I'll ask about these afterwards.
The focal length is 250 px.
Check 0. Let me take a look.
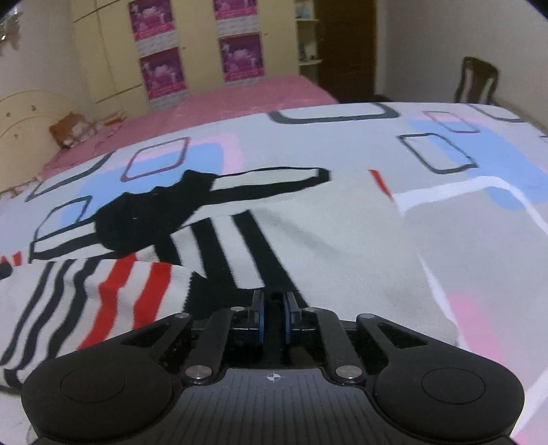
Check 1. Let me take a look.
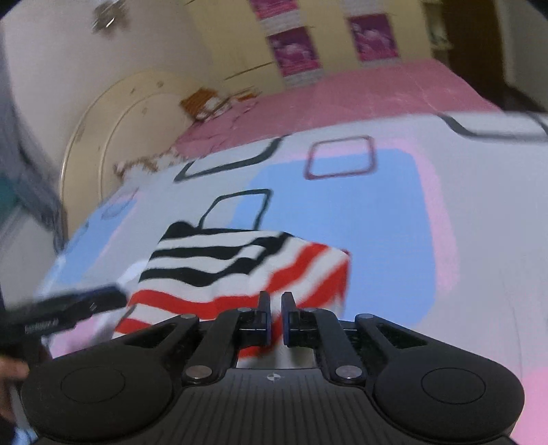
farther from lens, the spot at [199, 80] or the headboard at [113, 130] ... the spot at [199, 80]
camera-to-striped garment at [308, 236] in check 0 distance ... 203 millimetres
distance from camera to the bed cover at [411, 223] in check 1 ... 233 millimetres
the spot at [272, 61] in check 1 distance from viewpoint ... 2025 millimetres
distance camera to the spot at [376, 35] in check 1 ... 1612 millimetres
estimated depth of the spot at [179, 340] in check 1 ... 72 millimetres
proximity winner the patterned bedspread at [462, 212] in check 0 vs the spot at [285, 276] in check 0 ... the spot at [285, 276] in check 0
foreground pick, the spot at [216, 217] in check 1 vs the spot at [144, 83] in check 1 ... the spot at [216, 217] in check 1
